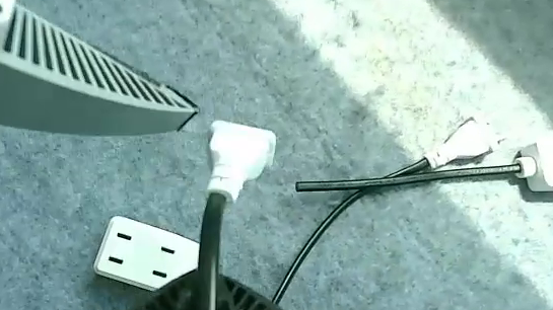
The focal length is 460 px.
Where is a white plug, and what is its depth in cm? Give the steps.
Location: (537, 159)
Endpoints: (535, 142), (535, 190)
Apparent size = 190 − 142 = 48 px
Physical size ≈ 2.7 cm
Depth = focal length × physical size ÷ apparent size = 460 × 2.7 ÷ 48 = 25.9 cm
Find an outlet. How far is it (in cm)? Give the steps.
Location: (142, 255)
Endpoints: (138, 286), (157, 228)
Apparent size = √((157 − 138)² + (286 − 228)²) = 61 px
Physical size ≈ 2.9 cm
Depth = focal length × physical size ÷ apparent size = 460 × 2.9 ÷ 61 = 21.9 cm
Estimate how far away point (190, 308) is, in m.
0.115
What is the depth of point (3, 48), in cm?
10.9
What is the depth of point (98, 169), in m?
0.240
